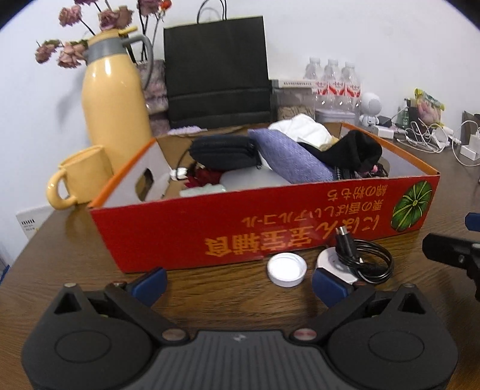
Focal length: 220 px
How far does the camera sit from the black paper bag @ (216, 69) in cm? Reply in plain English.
As far as I can tell, the black paper bag @ (216, 69) is 45.7 cm from the camera.

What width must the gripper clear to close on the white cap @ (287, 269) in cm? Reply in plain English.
A gripper closing on the white cap @ (287, 269) needs an opening of about 3.1 cm.

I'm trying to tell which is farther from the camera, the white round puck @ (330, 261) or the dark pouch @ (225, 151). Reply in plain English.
Between the white round puck @ (330, 261) and the dark pouch @ (225, 151), the more distant from the lens is the dark pouch.

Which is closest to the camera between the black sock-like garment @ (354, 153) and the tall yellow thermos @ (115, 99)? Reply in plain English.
Checking the black sock-like garment @ (354, 153) against the tall yellow thermos @ (115, 99), the one with less depth is the black sock-like garment.

